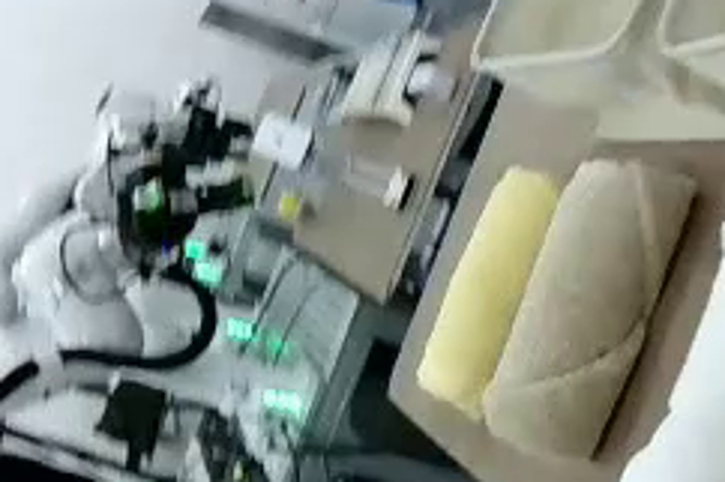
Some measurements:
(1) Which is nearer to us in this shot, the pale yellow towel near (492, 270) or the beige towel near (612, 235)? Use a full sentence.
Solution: The pale yellow towel near (492, 270) and the beige towel near (612, 235) differ in depth, and the closer of them is the beige towel.
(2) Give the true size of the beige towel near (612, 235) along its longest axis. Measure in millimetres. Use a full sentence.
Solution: The estimate for the length of the beige towel near (612, 235) is 209 mm.
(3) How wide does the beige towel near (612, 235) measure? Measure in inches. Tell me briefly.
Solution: Width-wise, the beige towel near (612, 235) comes in at 3.4 in.
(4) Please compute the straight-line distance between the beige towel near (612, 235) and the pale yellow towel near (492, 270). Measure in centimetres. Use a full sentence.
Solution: The real-world distance between the beige towel near (612, 235) and the pale yellow towel near (492, 270) is approximately 19.4 cm.
